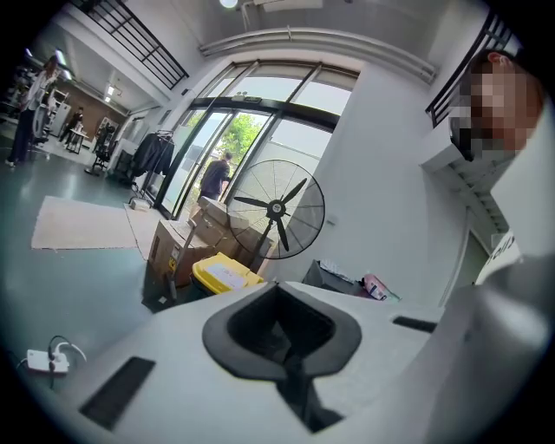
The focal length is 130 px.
* **the point at x=380, y=166 distance from lens:** 45 in
* **the point at x=235, y=117 / the point at x=349, y=141 distance:** 80 in
* **deeper of the point at x=232, y=266 and the point at x=235, y=117:** The point at x=235, y=117
* **line length the point at x=283, y=203 to the point at x=232, y=266:** 23 in
* **camera depth of the point at x=349, y=141:** 48 in
